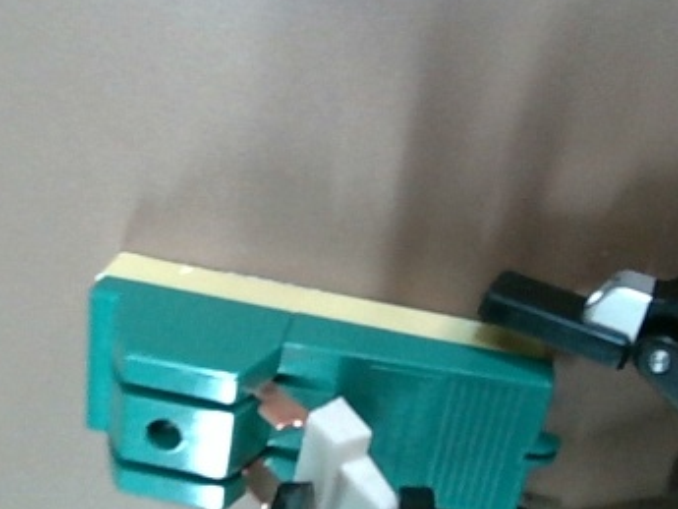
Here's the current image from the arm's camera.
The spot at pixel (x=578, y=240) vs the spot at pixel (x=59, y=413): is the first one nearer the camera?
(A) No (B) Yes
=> (B)
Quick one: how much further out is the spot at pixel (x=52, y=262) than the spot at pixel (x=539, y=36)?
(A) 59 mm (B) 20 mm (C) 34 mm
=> (C)
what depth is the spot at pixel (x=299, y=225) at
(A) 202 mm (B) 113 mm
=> (A)
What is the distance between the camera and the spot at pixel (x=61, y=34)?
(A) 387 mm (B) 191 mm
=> (B)
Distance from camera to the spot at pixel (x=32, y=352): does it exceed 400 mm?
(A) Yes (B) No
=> (B)
